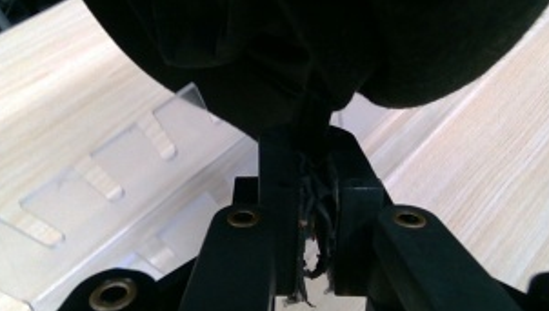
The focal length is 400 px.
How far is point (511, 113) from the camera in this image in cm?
27.0

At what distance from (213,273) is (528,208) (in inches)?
9.05

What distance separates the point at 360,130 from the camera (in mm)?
277

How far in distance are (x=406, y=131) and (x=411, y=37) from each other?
0.729 feet

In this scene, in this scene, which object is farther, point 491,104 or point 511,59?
point 511,59

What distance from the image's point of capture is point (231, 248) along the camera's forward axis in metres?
0.064

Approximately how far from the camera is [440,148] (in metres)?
0.261

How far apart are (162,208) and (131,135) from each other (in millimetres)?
63

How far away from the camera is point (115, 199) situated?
0.226 meters

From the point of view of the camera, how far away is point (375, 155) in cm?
26.3

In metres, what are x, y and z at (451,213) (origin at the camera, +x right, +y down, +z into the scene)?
(0.103, 0.034, 0.232)

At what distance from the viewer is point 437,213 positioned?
233mm

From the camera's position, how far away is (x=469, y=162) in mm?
251

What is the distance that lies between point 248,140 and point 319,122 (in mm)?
188

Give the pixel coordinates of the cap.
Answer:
[322,10]

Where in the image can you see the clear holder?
(95, 200)

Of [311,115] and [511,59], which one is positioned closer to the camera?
[311,115]

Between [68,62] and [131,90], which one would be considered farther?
[68,62]

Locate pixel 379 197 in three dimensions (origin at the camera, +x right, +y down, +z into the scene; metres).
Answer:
(0.021, 0.008, 0.079)
